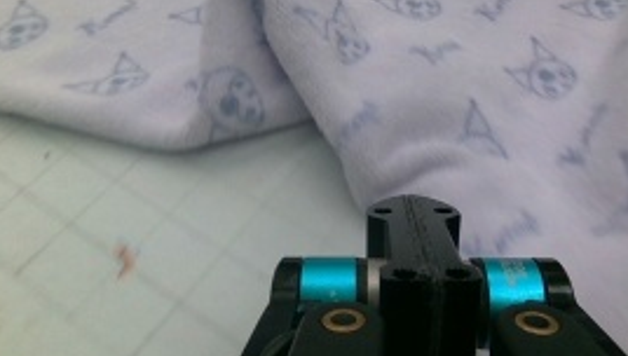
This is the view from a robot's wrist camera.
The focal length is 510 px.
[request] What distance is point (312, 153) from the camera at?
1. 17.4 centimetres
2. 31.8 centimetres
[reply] 1
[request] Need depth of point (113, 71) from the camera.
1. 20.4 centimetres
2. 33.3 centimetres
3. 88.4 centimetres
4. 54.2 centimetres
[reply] 1
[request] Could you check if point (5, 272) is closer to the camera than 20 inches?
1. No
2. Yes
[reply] 2
